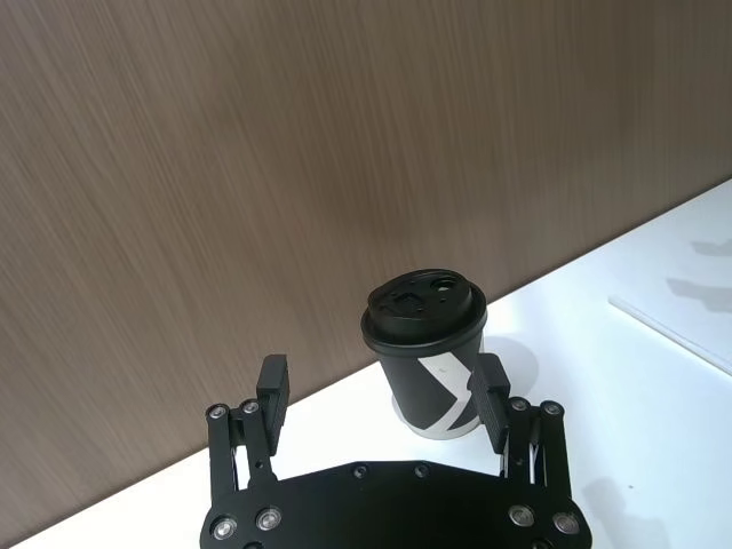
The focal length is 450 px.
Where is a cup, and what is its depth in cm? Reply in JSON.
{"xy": [423, 320], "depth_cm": 28.3}
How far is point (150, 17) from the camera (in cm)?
28.6
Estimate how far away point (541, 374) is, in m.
0.363
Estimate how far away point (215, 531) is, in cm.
11.3
